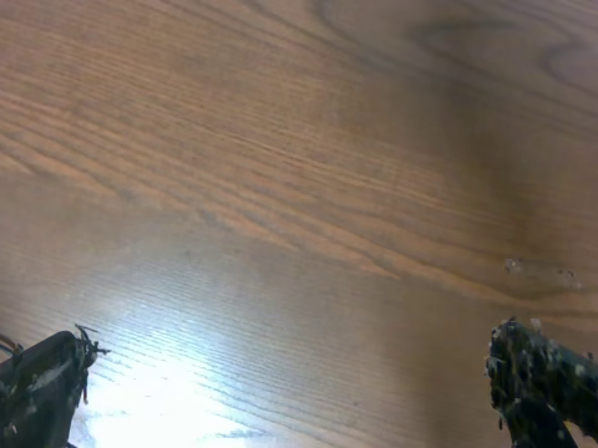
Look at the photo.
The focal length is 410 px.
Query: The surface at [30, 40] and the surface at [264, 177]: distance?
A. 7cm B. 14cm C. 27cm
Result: C
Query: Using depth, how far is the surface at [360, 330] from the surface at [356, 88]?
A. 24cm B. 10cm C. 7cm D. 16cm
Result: A
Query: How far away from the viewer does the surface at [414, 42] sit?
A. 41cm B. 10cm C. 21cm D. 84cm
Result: A
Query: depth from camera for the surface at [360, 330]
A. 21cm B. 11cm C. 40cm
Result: C
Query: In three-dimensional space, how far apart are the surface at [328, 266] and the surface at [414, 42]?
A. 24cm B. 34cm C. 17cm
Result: A
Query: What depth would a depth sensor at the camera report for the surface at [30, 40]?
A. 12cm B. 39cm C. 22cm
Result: B
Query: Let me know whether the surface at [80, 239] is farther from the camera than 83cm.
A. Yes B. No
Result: B
